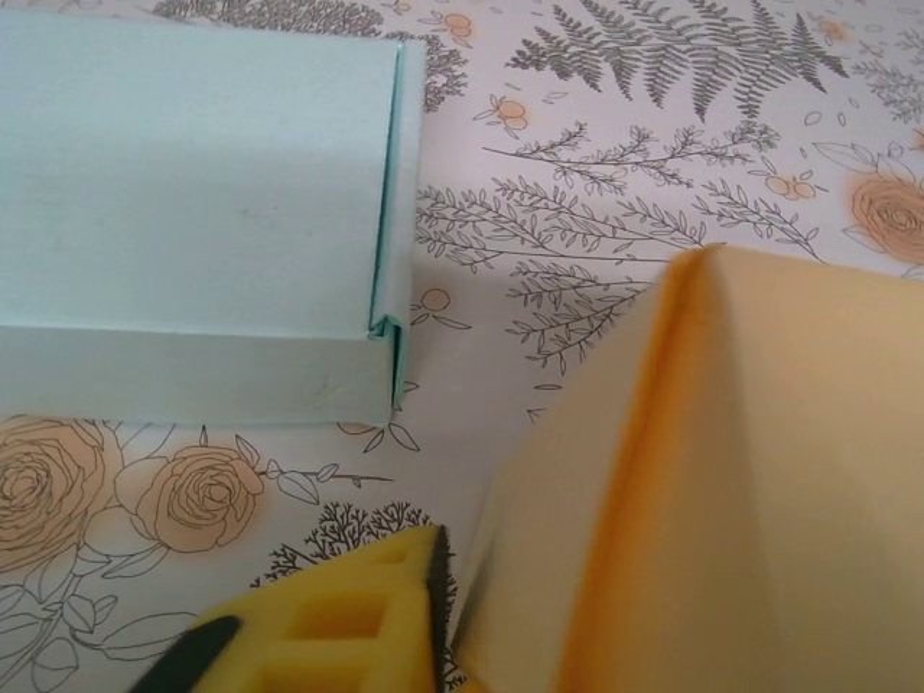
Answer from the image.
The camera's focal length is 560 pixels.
(1) Which horizontal and vertical shift centers the end effector on the pale teal box at (x=210, y=181)? [centimetres] Use signs: + is right and down.
Solution: [-6.2, -5.0]
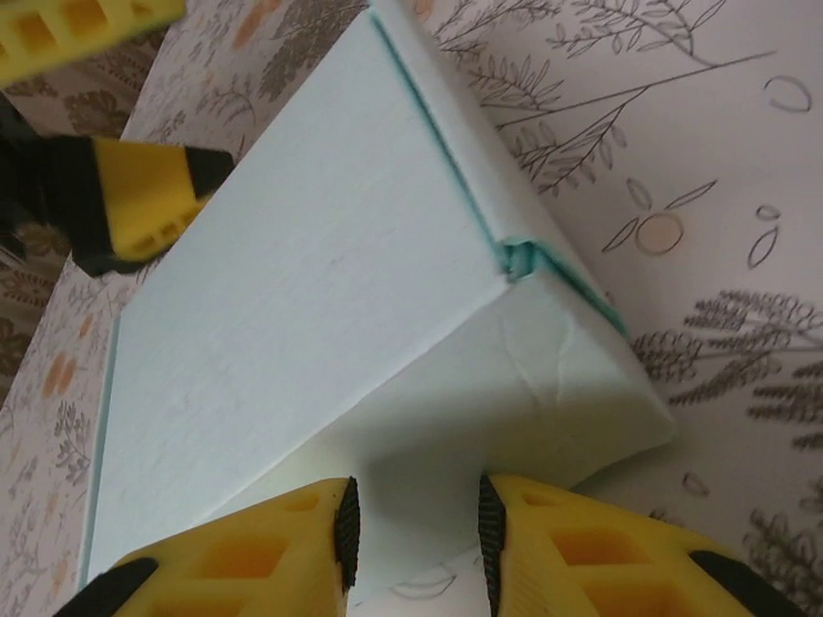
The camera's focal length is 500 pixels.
(2) Which horizontal and vertical shift centers the end effector on the paper box at (x=376, y=311)? [centimetres] Positive means right and down.
Solution: [-0.8, -3.5]
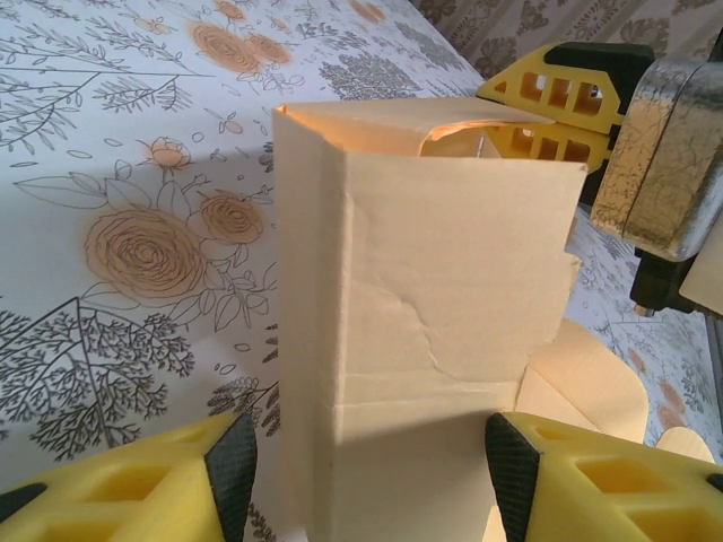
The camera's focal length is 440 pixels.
(3) Which horizontal and vertical shift centers the end effector on the paper box at (x=427, y=270)? [centimetres] Positive means right and down.
Solution: [+0.8, -4.0]
